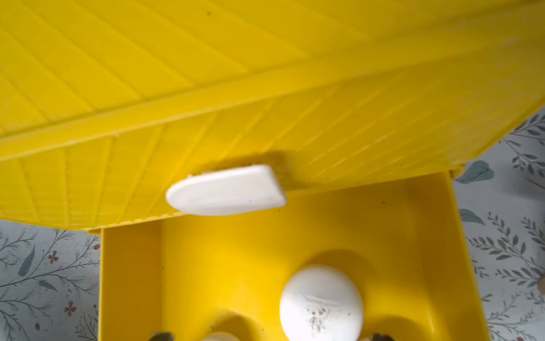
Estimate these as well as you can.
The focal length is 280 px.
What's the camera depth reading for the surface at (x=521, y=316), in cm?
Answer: 21.7cm
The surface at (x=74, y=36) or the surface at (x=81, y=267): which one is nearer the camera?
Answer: the surface at (x=74, y=36)
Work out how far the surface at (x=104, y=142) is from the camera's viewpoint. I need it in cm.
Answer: 6.9cm
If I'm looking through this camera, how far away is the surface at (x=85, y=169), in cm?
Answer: 8.1cm
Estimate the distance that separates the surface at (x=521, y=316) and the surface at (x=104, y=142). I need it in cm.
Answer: 30.4cm
